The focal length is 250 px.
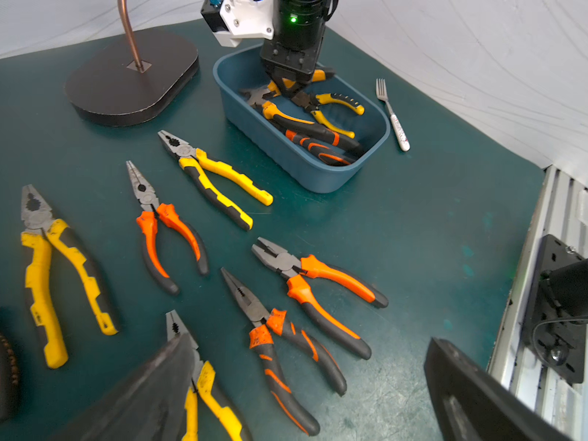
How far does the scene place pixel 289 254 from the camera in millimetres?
278

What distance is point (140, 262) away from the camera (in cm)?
26.7

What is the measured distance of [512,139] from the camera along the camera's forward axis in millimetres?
501

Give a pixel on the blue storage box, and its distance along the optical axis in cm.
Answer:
[289, 160], 31.9 cm

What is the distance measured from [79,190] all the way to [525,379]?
54.2 cm

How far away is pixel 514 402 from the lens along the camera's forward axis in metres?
0.059

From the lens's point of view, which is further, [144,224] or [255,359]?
[144,224]

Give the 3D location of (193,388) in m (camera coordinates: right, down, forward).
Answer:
(-0.081, 0.129, 0.213)

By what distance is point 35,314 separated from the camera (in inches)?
8.65

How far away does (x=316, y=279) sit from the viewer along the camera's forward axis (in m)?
0.287

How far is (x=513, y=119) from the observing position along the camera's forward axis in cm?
48.1

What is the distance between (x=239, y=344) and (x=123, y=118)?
0.307 meters

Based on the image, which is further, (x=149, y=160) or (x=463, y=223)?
(x=463, y=223)

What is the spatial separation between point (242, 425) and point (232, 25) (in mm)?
360

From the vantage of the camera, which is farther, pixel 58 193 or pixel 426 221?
pixel 426 221

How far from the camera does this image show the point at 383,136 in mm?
328

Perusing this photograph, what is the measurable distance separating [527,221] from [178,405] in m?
0.528

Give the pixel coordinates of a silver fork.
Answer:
(394,119)

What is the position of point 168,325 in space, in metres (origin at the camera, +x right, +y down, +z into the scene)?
(-0.111, 0.087, 0.230)
